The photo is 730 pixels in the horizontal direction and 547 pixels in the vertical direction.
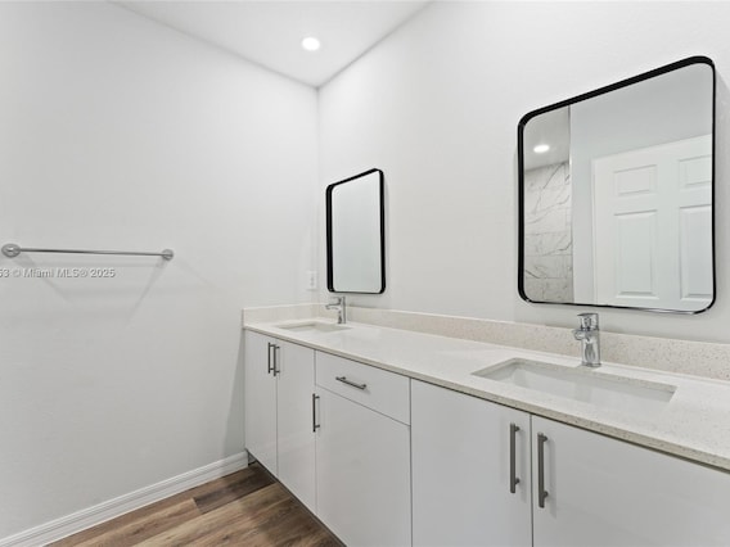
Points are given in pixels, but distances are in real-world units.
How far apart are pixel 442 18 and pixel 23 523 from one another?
2.95 metres

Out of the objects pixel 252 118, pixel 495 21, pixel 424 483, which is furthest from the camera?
pixel 252 118

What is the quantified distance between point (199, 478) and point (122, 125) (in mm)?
1918

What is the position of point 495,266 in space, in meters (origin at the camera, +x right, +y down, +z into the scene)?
(0.55, -0.03, 1.56)

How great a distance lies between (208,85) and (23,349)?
163cm

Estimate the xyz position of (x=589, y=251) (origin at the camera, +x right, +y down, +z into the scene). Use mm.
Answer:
(786, -79, 1293)

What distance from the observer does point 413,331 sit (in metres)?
1.90

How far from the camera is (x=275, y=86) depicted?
240 centimetres

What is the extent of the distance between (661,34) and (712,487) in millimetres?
1251

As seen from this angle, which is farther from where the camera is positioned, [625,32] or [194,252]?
[194,252]

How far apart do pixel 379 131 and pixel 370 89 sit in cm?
28

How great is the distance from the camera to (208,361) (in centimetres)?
208

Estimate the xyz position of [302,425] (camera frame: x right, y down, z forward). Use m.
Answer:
(-0.29, 0.70, 1.67)

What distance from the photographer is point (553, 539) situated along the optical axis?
0.84 meters

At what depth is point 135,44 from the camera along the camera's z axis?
1.87 meters

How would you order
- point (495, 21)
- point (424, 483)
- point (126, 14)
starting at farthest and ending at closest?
point (126, 14)
point (495, 21)
point (424, 483)

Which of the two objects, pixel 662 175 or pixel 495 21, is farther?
pixel 495 21

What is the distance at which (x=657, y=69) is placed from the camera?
113cm

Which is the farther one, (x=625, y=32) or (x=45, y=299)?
(x=45, y=299)

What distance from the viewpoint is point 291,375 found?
1.75 m

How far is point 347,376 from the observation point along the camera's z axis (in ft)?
4.60

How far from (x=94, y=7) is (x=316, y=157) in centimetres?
136

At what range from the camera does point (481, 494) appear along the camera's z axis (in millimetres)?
972
